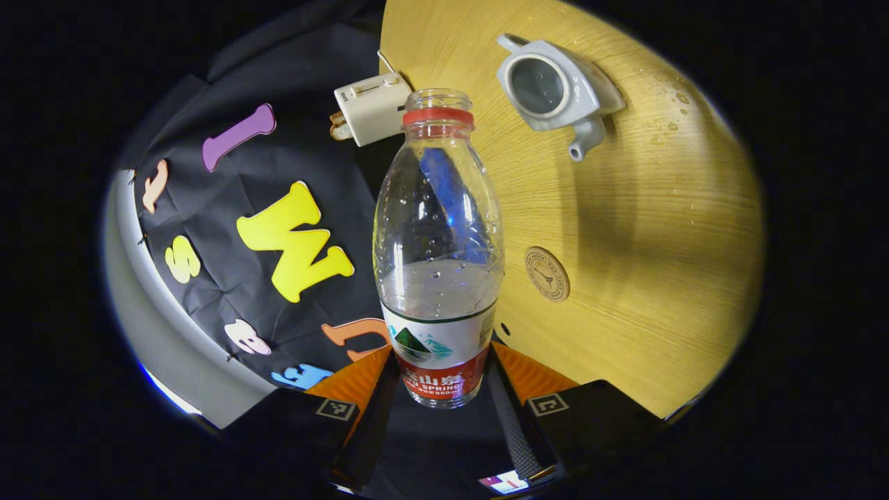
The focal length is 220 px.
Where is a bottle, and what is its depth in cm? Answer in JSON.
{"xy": [439, 243], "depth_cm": 8.4}
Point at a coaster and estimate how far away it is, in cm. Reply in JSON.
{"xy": [547, 273], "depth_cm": 30.7}
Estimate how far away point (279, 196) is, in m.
0.51
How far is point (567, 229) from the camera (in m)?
0.23
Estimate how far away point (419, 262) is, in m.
0.09
